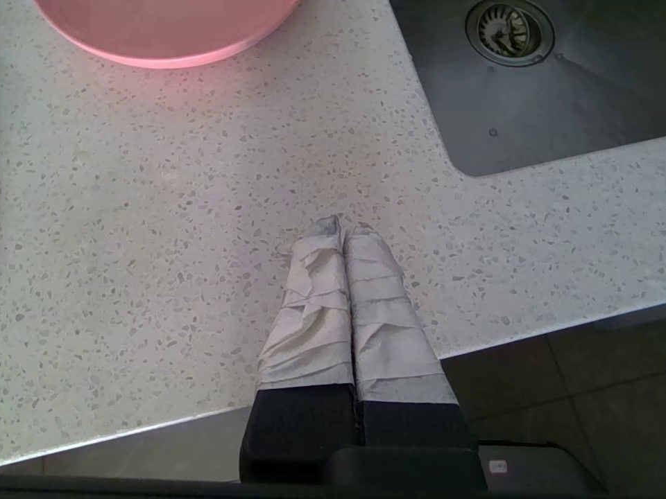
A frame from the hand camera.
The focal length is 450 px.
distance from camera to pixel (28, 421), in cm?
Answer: 23.0 centimeters or so.
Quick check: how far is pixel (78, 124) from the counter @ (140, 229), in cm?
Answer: It comes to 9.1 centimeters.
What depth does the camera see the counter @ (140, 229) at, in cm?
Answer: Maybe 26.5 centimeters.
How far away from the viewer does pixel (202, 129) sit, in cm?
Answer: The depth is 29.0 centimeters.
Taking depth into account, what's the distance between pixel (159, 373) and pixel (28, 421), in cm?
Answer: About 7.5 centimeters.
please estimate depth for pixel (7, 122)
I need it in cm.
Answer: Roughly 28.4 centimeters from the viewpoint.
